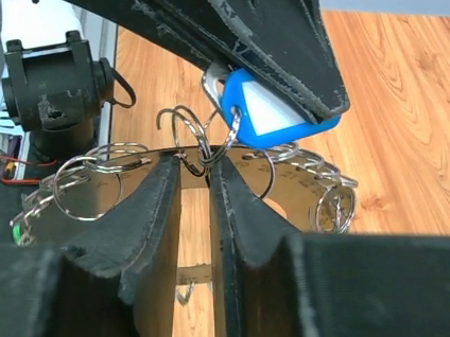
Question: how much to nudge the hand left or right for the blue key
Answer in cm. Format: JSON Count right as positive.
Answer: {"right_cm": 3}

